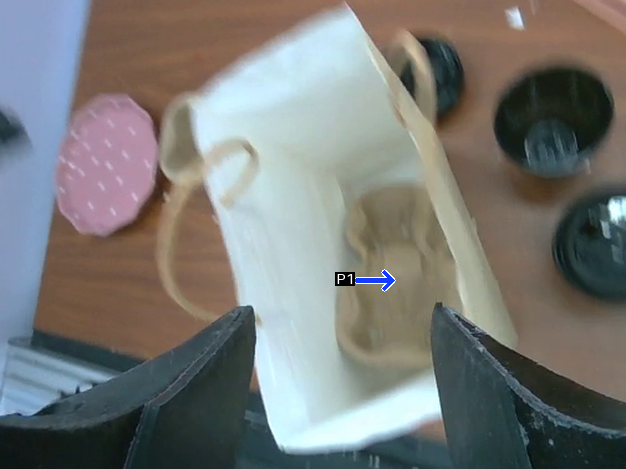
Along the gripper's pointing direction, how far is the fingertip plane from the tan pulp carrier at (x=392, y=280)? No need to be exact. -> about 181 millimeters
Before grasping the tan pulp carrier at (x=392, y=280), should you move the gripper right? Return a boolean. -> true
